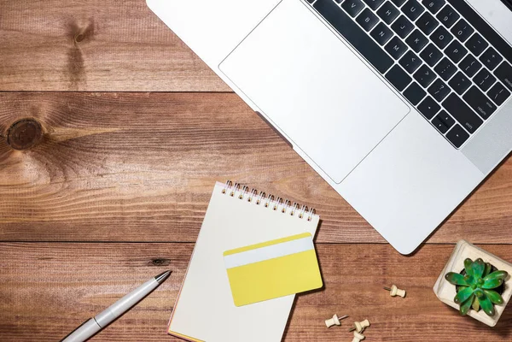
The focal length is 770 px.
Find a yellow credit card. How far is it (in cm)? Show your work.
Pixel: (273, 269)
Edge pixels: (229, 279), (317, 259)
Size in pixels = sqrt((317 - 229)^2 + (279 - 259)^2) = 90 px
Actual size ≈ 8.5 cm
Depth = focal length * actual size / size in pixels = 770 * 8.5 / 90 = 72.7 cm
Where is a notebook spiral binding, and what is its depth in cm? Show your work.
Pixel: (267, 200)
Edge pixels: (224, 187), (313, 215)
Size in pixels = sqrt((313 - 224)^2 + (215 - 187)^2) = 93 px
Actual size ≈ 9.0 cm
Depth = focal length * actual size / size in pixels = 770 * 9.0 / 93 = 74.5 cm
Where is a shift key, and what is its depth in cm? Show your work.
Pixel: (462, 113)
Edge pixels: (446, 97), (477, 128)
Size in pixels = sqrt((477 - 446)^2 + (128 - 97)^2) = 44 px
Actual size ≈ 4.0 cm
Depth = focal length * actual size / size in pixels = 770 * 4.0 / 44 = 70.0 cm
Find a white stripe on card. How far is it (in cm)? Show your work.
Pixel: (269, 252)
Edge pixels: (224, 262), (312, 242)
Size in pixels = sqrt((312 - 224)^2 + (262 - 242)^2) = 90 px
Actual size ≈ 8.6 cm
Depth = focal length * actual size / size in pixels = 770 * 8.6 / 90 = 73.6 cm
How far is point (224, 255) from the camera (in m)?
0.732
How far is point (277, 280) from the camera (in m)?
0.733
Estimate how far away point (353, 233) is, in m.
0.743
